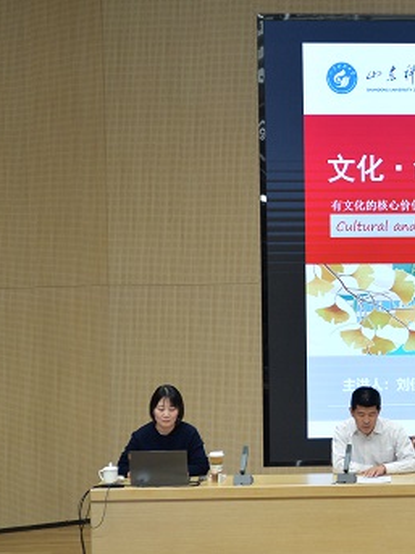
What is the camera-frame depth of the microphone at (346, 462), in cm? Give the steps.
Edge pixels: (348, 443), (348, 483)
True size across the line of sight ≈ 24.2 cm
Size in the image = 483 - 443 = 40 px
Focal length ≈ 2110 px
Depth = focal length × true size / size in the image = 2110 × 24.2 / 40 = 1276.5 cm
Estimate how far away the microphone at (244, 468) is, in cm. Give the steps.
Edge pixels: (244, 444), (244, 486)
True size across the line of sight ≈ 24.8 cm
Size in the image = 486 - 444 = 42 px
Depth = focal length × true size / size in the image = 2110 × 24.8 / 42 = 1245.9 cm
